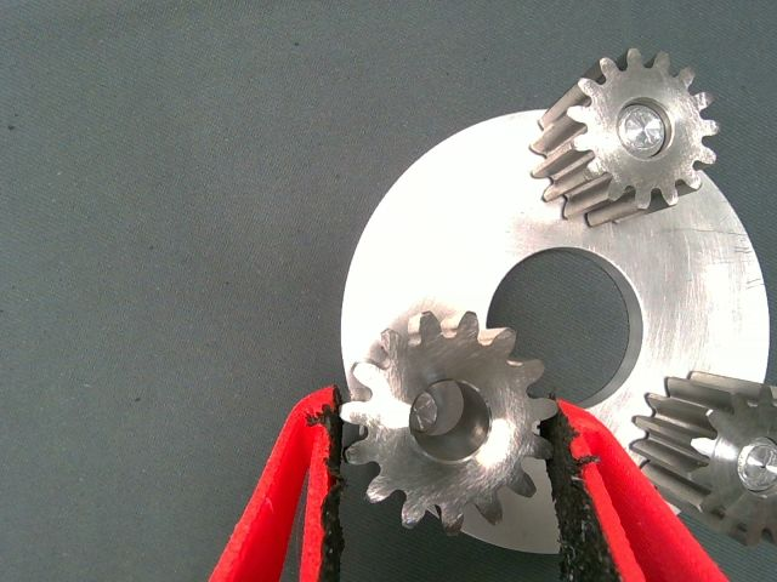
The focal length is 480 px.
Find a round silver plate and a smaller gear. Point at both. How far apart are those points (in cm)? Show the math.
Round silver plate: pixel (465, 215), depth ≈ 14.6 cm
Smaller gear: pixel (622, 146), depth ≈ 12.3 cm
Difference across the image ≈ 4.0 cm
Depth difference = 14.6 − 12.3 = 2.3 cm
Total distance = √(difference across the image² + depth difference²) = √(4.0² + 2.3²) = 4.6 cm
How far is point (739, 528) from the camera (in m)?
0.124
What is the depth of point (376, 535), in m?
0.148
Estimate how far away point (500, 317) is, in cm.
15.2
